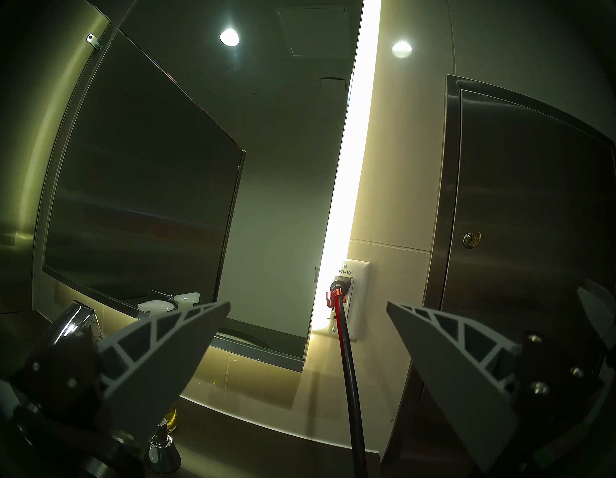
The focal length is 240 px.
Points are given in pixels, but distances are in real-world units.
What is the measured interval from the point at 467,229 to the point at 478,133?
0.511 ft

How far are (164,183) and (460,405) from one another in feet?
1.64

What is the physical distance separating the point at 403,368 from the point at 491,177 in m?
0.32

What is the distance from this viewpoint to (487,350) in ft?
0.21

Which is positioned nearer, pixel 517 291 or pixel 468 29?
pixel 517 291

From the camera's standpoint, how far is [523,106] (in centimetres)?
33.0

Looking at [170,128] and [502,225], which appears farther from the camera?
[170,128]

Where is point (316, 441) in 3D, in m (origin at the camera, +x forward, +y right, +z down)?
(0.346, 0.014, 0.330)

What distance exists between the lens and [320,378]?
357mm

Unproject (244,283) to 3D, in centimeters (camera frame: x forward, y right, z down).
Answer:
(36.1, -9.7, 6.9)

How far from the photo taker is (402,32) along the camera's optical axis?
1.236 ft

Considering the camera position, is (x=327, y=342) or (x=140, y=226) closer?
(x=327, y=342)

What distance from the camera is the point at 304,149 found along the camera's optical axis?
34.4 cm

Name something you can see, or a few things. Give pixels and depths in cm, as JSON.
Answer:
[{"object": "small brass-gold key", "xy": [476, 237], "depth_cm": 33.1}]

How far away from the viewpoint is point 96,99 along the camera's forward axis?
0.46m

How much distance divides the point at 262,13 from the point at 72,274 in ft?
2.21

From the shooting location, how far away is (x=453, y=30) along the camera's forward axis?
1.185 ft

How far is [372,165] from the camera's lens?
1.208 ft
